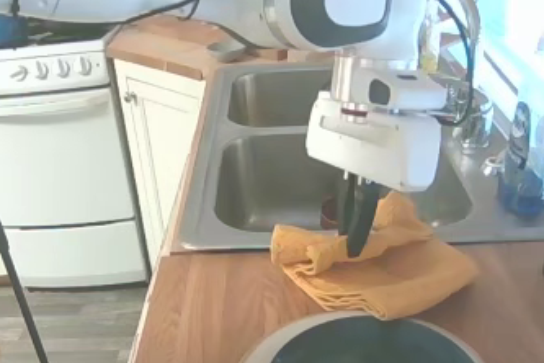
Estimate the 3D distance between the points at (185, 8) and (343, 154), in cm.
23.7
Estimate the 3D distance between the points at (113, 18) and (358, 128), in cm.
30.2
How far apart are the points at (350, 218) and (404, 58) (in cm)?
18.4
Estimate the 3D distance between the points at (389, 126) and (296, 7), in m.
0.15
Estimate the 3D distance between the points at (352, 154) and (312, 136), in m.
0.09
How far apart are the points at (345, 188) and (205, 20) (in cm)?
24.6
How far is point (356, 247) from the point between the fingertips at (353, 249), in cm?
0.9
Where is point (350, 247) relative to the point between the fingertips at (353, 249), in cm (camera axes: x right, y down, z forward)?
-0.7, -0.2, -1.3
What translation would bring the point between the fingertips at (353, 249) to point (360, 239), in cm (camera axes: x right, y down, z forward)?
0.4, -1.1, -1.4
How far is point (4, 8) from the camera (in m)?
0.49
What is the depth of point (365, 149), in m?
0.68
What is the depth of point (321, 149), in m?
0.76
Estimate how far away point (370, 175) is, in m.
0.68
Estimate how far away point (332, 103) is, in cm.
73.4
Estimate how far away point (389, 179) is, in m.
0.64
